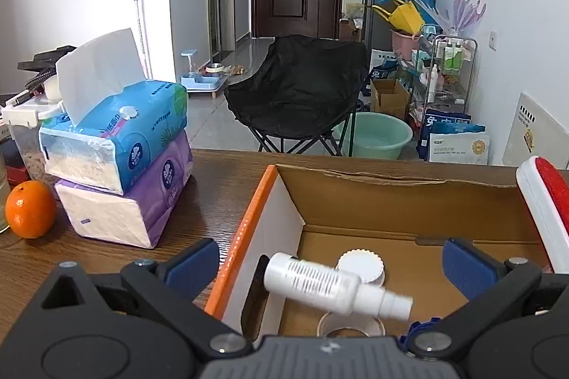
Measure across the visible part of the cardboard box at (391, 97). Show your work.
Actual size ≈ 23.4 cm
Edges: (371, 93), (409, 102)
Size in the image = √((409 - 371)² + (102 - 93)²) = 39 px
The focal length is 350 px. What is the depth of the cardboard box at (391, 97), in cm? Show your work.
Depth = focal length × actual size / size in the image = 350 × 23.4 / 39 = 210.0 cm
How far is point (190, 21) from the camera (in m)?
2.591
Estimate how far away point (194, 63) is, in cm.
268.0
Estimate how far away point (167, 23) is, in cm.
221.3
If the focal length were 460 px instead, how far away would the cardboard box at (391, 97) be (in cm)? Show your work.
Depth = focal length × actual size / size in the image = 460 × 23.4 / 39 = 276.0 cm
